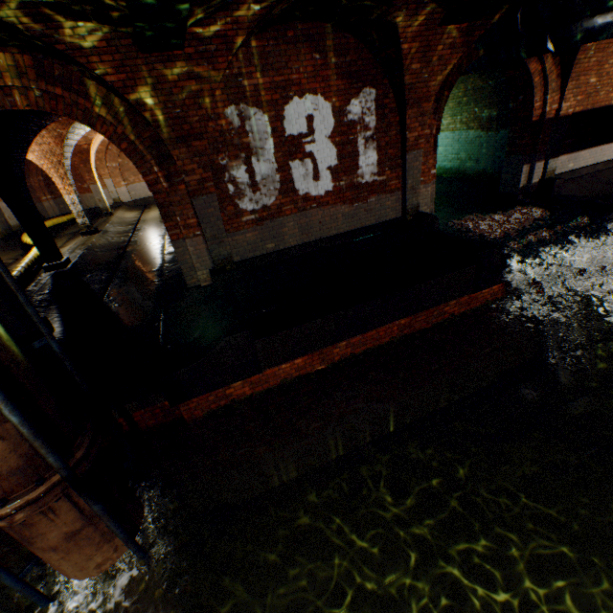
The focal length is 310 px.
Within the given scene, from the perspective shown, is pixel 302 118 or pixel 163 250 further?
pixel 163 250

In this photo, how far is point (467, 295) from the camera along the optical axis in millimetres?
7109

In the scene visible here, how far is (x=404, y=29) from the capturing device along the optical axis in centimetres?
530

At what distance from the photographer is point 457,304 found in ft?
23.3

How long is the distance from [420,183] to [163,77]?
5.94 meters

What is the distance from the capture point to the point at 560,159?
9453mm

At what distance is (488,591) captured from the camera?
20.0 ft

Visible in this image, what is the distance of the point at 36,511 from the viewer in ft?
9.70

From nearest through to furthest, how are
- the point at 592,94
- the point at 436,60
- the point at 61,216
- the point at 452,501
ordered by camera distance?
the point at 436,60
the point at 452,501
the point at 592,94
the point at 61,216

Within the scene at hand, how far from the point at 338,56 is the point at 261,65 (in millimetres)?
1592

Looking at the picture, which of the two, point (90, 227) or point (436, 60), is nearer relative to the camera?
point (436, 60)

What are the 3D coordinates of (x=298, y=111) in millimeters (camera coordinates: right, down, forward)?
(-165, -3957, 6223)

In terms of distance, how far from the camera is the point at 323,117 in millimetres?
6441

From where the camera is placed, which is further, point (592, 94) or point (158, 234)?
point (158, 234)

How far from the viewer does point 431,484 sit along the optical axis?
299 inches

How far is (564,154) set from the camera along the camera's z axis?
30.9ft

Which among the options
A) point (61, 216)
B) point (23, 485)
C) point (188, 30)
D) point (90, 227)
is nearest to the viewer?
point (23, 485)

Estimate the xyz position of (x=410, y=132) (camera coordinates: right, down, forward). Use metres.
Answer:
(2.38, -3.99, 7.03)

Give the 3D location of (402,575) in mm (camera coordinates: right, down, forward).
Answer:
(2011, 5612, 6402)

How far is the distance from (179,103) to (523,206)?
9.84m

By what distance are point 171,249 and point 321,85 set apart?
7.91 metres

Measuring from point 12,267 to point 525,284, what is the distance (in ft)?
62.9

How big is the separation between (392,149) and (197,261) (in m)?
5.23
